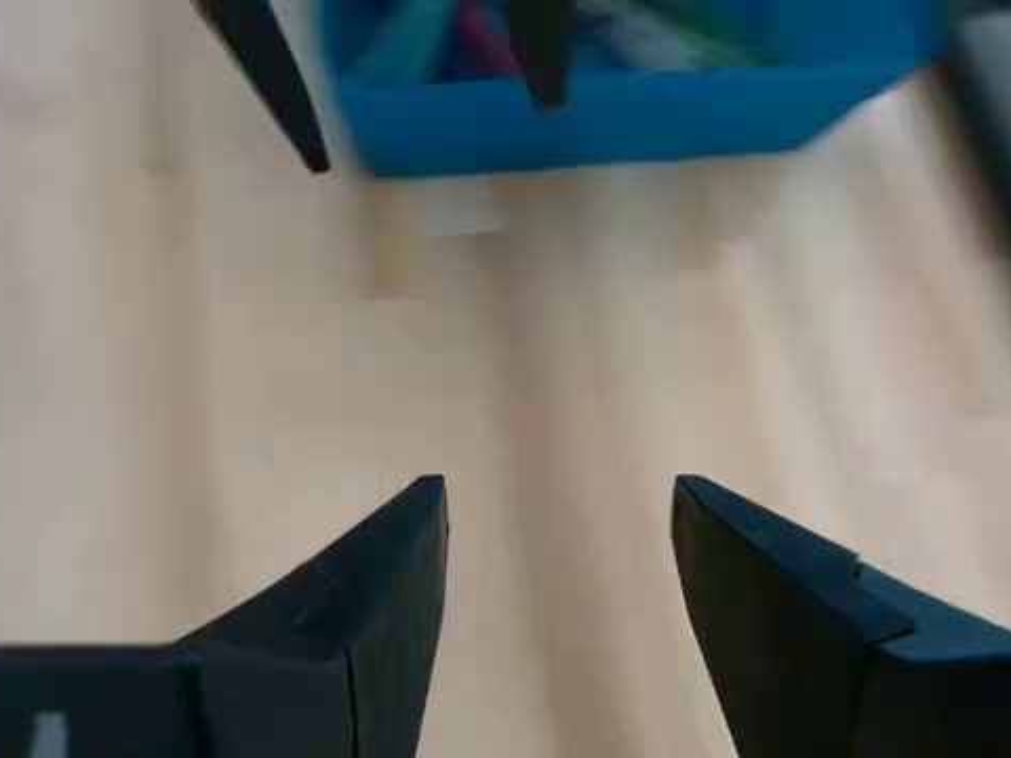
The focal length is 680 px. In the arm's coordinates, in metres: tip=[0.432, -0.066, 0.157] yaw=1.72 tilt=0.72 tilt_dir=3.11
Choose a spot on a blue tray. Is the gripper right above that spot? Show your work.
Blue tray: at (460, 127)
Where the gripper would land: (463, 576)
Gap right in the image ≈ -0.012 m
Gap up in the image ≈ 0.172 m
Image right, in the arm's axes = (cos(yaw), sin(yaw)) = (cos(1.72), sin(1.72)) = (-0.149, 0.989)
Image up, in the arm's axes = (-sin(yaw), cos(yaw)) = (-0.989, -0.149)
Move = gap right * image right + gap up * image up = -0.012 * (-0.149, 0.989) + 0.172 * (-0.989, -0.149) = (-0.168, -0.037) m
Goal = tip + move = (0.432, -0.066) + (-0.168, -0.037) = (0.264, -0.103) m
Length of the move = sqrt((-0.168)^2 + (-0.037)^2) = 0.172 m
Lined up (within 0.02 m)? 0.172 >= 0.02, so no
